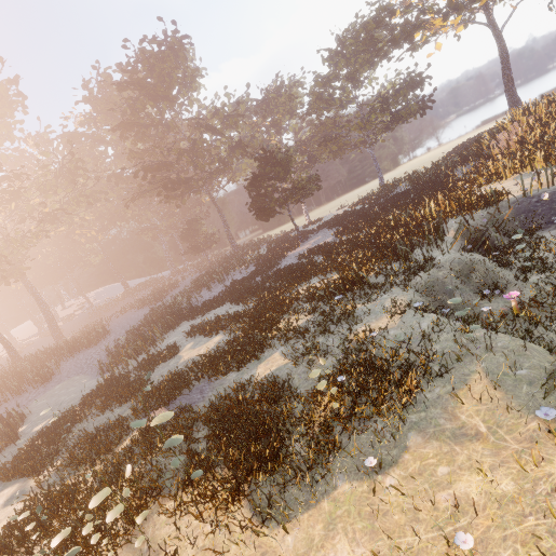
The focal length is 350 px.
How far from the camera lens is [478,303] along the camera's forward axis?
37.5 feet

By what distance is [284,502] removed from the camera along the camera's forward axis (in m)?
5.89

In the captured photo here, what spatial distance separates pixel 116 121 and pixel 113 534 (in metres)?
60.3

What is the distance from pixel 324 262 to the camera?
69.6 ft

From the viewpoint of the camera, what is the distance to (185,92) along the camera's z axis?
41462mm

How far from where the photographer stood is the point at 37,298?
45.6 m

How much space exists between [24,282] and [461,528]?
181ft

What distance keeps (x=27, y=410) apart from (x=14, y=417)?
143 centimetres

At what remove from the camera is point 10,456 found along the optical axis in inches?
582

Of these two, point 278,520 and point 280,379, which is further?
point 280,379

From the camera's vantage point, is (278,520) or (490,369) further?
(490,369)

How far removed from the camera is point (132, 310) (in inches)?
1925

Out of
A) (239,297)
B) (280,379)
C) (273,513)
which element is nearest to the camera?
(273,513)

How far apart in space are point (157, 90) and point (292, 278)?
3159cm

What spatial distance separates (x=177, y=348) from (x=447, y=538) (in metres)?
15.9

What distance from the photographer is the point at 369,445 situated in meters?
6.51

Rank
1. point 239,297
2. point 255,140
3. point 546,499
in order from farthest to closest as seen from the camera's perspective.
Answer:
1. point 255,140
2. point 239,297
3. point 546,499

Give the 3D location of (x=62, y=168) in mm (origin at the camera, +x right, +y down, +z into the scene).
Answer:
(-28700, -14314, 44657)

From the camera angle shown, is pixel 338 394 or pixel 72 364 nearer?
pixel 338 394

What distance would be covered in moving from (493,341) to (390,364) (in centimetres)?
220

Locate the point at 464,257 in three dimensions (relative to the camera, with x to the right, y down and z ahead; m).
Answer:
(6.61, -0.68, 12.84)

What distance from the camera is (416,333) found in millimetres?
9503

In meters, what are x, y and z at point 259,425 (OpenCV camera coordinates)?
(-0.47, 3.62, 8.25)
